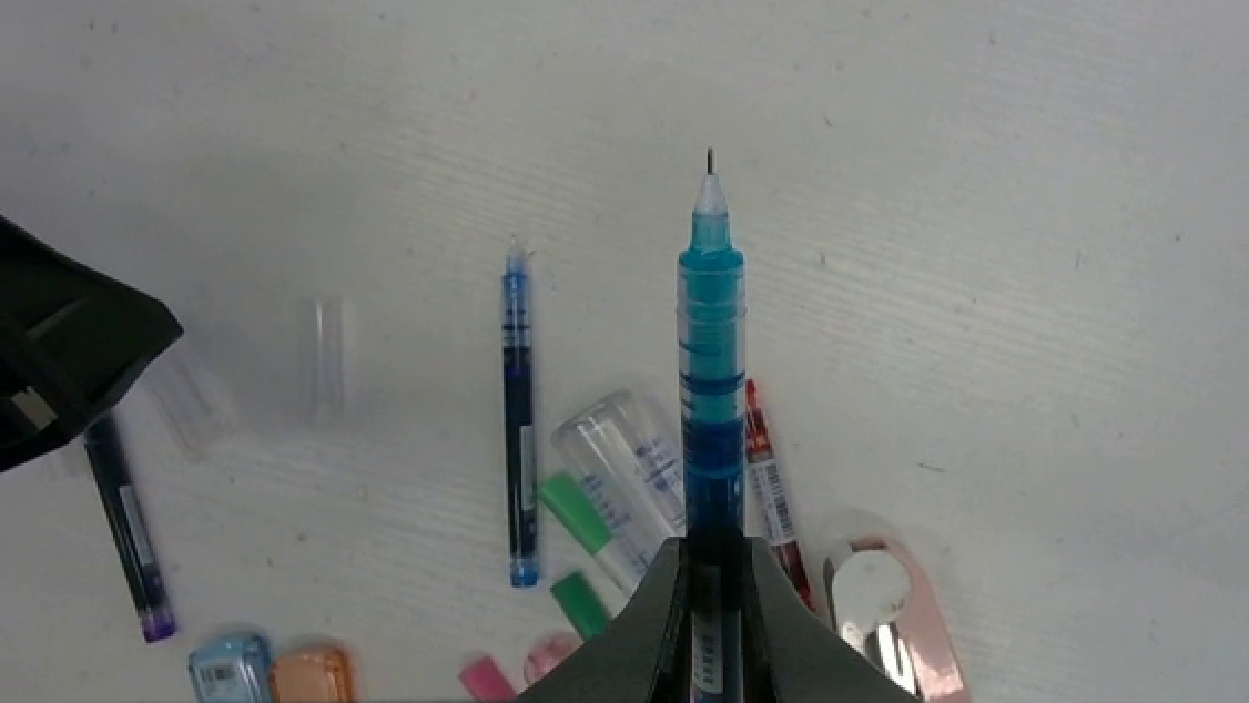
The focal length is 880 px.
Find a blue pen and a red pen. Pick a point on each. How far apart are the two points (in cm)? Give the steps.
Blue pen: pixel (520, 437), depth ≈ 30.7 cm
Red pen: pixel (762, 466), depth ≈ 30.3 cm
Gap in the image plane ≈ 8.5 cm
Depth gap = 30.7 − 30.3 = 0.4 cm
Total distance = √(gap in the image plane² + depth gap²) = √(8.5² + 0.4²) = 8.5 cm
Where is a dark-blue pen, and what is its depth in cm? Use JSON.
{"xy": [120, 522], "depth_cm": 31.4}
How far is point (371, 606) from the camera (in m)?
0.320
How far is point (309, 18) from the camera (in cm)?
30.4
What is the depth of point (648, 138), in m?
0.303
